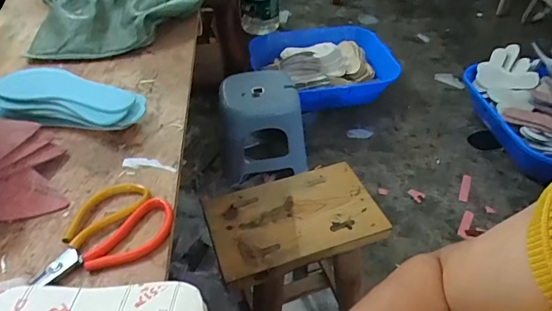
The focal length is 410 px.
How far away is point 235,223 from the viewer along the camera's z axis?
774 mm

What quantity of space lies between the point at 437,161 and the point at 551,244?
1.33 metres

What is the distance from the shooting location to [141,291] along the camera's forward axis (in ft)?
1.16

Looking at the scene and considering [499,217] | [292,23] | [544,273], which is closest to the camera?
[544,273]

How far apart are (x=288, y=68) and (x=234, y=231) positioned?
1.09 metres

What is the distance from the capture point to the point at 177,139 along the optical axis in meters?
0.56

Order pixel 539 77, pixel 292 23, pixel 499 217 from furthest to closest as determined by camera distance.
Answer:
pixel 292 23 → pixel 539 77 → pixel 499 217

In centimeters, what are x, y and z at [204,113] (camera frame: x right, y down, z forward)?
(-29.2, -17.2, 166.1)

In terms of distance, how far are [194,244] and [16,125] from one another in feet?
2.60

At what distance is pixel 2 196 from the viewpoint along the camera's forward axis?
462 mm

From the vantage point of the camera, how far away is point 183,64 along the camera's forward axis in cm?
69.4

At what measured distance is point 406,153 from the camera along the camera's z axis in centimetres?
155.4

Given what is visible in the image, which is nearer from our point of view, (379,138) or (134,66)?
(134,66)

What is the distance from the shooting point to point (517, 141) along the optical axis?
149.4 centimetres

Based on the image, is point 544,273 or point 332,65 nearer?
point 544,273

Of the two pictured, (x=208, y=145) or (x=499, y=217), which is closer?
(x=499, y=217)

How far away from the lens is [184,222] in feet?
4.24

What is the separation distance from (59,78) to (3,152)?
0.17 m

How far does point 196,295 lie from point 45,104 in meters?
0.38

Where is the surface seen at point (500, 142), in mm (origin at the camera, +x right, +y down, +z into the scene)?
(853, -50, 1557)

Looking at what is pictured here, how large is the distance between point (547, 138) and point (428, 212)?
0.48m

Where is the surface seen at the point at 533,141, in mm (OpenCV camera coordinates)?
(882, -47, 1406)

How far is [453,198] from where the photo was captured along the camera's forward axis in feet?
4.66
